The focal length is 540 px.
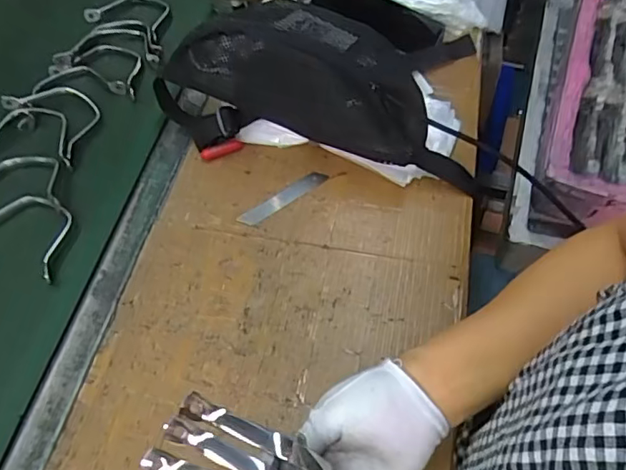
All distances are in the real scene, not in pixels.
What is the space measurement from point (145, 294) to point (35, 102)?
30.9 cm

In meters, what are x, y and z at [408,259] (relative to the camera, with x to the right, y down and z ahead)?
(0.091, 0.023, 0.519)

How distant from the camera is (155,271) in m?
0.526

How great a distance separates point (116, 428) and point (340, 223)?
0.897ft

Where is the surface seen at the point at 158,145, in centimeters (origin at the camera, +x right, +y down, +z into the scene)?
(-17.7, -10.2, 61.6)

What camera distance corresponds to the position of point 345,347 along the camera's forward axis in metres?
0.474

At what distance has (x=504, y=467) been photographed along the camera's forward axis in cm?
27.7

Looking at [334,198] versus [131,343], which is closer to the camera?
[131,343]

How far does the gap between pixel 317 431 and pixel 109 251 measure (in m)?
0.293

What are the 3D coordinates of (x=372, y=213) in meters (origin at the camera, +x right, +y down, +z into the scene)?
(0.060, -0.021, 0.550)

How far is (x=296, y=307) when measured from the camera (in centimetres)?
49.8

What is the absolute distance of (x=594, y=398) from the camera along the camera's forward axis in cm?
23.5

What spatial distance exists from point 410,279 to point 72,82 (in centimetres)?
49.0

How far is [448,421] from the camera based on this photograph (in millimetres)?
372

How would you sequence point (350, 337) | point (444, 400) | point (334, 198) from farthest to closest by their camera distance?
point (334, 198)
point (350, 337)
point (444, 400)

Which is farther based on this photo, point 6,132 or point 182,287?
point 6,132

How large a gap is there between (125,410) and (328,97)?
1.123 ft

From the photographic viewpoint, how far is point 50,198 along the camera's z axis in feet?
1.838

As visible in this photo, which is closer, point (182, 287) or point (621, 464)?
point (621, 464)

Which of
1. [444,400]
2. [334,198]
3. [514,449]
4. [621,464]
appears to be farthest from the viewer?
[334,198]

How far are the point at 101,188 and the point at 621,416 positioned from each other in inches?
21.14

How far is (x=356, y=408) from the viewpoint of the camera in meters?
0.360

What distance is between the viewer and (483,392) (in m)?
0.379
